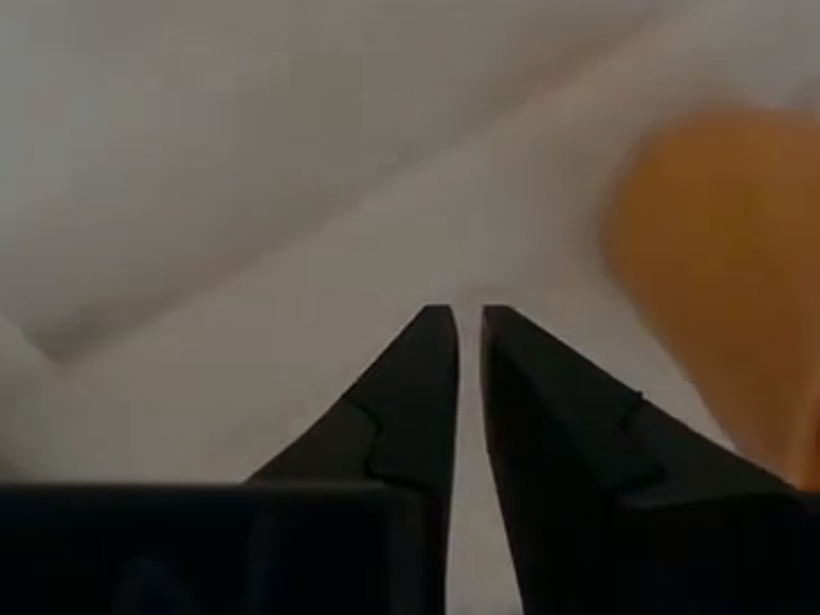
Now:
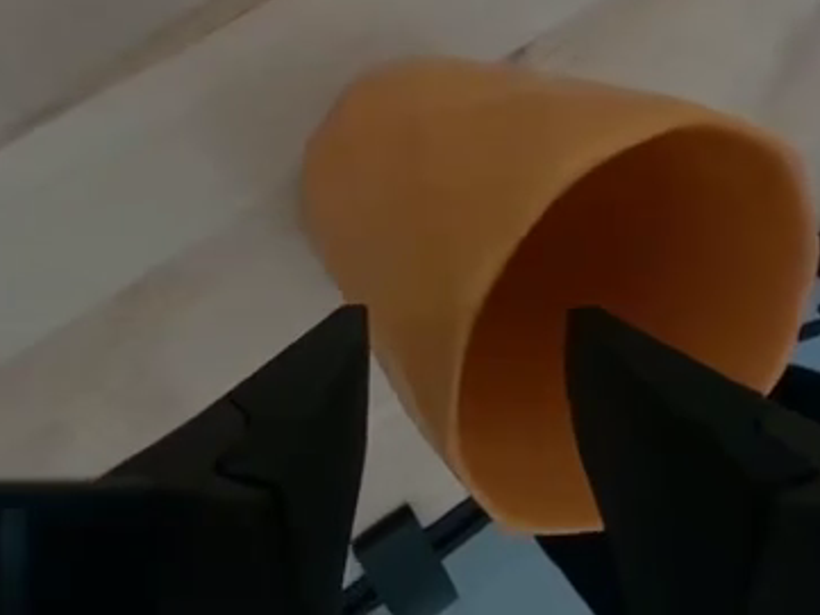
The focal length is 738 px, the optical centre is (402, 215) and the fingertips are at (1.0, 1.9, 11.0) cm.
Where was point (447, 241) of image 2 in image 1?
[793, 314]
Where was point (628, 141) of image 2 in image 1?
out of view
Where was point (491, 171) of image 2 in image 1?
out of view
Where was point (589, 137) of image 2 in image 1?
out of view
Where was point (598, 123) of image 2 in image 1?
out of view
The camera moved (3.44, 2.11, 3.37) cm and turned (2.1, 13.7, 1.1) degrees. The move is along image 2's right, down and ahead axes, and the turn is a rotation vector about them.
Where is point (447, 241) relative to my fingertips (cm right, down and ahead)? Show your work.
Match in image 1: (793, 314)
Lens distortion: small
Without the rotation = (793, 314) rotated by (-2.1, -13.7, -1.1) degrees = (592, 326)
Parallax in x = 592 − 447 = 145 px
Pixels from centre = 592 − 402 = 190 px
Depth = (focal length × move right − pixels from centre × move ahead) / parallax = (738 × 3.44 − 190 × 3.37) / 145 = (2538.72 − 640.3) / 145 = 1898.42 / 145 = 13.1 cm
Right of the camera = (x − centre x) × depth / focal length = (447 − 402) × 13.1 / 738 = 0.8 cm
Down from the camera = (y − centre y) × depth / focal length = (241 − 215) × 13.1 / 738 = 0.5 cm
From the fingertips = (right, down, depth) − fingertips = (0.8, 0.5, 13.1) − (1.0, 1.9, 11.0) = (-0.2, -1.4, 2.1) cm
Between the fingers? no
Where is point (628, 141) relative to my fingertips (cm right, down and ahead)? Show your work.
Match in image 1: out of view, so can't triangulate
Depth ≈ 11.6 cm
Right of the camera = (x − centre x) × depth / focal length = (628 − 402) × 11.6 / 738 = 3.6 cm
Down from the camera = (y − centre y) × depth / focal length = (141 − 215) × 11.6 / 738 = -1.2 cm
From the fingertips = (right, down, depth) − fingertips = (3.6, -1.2, 11.6) − (1.0, 1.9, 11.0) = (2.6, -3.1, 0.6) cm
Between the fingers? no
